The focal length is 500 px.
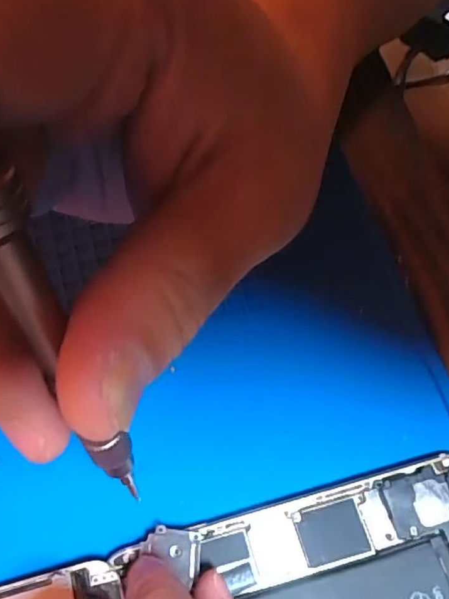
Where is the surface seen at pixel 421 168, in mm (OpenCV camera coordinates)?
(88, -60, 250)

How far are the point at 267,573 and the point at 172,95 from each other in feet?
0.49

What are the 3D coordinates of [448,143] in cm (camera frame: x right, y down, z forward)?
(27.4, -19.6, 68.6)

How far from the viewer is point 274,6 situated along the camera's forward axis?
0.803 ft

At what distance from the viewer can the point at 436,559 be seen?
17.7 centimetres

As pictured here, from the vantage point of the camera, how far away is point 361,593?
169mm

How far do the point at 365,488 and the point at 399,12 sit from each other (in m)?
0.22

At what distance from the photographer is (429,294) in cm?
22.5

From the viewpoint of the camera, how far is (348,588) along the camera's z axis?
0.556 feet

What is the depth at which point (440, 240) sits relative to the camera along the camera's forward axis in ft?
0.78

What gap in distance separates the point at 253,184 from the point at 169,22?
0.04 meters

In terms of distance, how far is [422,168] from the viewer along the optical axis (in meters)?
0.25

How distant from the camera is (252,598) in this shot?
0.539 feet

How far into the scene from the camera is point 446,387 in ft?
0.68

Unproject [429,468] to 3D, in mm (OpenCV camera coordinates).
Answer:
(70, 60, 187)
